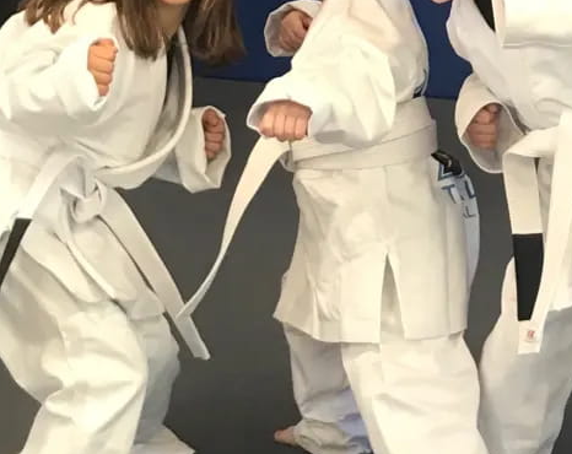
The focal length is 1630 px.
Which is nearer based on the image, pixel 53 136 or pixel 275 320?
pixel 53 136

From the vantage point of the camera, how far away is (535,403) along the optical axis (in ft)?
8.06

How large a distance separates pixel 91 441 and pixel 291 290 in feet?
1.37

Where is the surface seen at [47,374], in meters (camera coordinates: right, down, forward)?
(-0.36, 0.22, 2.51)

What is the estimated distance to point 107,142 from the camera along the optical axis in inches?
96.9

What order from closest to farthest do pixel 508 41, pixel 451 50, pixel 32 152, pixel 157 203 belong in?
pixel 508 41 → pixel 32 152 → pixel 157 203 → pixel 451 50

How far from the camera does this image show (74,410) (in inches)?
95.6

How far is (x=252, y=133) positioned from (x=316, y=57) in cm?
259

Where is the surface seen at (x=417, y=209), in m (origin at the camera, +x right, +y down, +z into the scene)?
(0.20, -0.03, 2.44)

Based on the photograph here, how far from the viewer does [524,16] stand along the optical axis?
2043 mm

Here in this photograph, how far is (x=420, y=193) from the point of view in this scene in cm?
245

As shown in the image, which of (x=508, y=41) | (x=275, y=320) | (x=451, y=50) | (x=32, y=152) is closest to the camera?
(x=508, y=41)

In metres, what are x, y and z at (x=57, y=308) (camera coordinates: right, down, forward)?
(-0.34, 0.12, 2.48)

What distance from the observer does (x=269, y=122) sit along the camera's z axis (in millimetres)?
2092

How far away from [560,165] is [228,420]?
1043 mm

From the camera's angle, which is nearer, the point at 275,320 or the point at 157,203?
the point at 275,320

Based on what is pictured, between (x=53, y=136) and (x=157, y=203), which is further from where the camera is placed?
(x=157, y=203)

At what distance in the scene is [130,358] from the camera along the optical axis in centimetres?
246

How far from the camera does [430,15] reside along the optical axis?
5.11m

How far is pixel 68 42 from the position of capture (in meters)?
2.37

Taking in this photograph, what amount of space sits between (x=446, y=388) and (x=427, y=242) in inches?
8.7

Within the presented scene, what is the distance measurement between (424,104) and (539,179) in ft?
0.86

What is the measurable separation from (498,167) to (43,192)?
68 cm
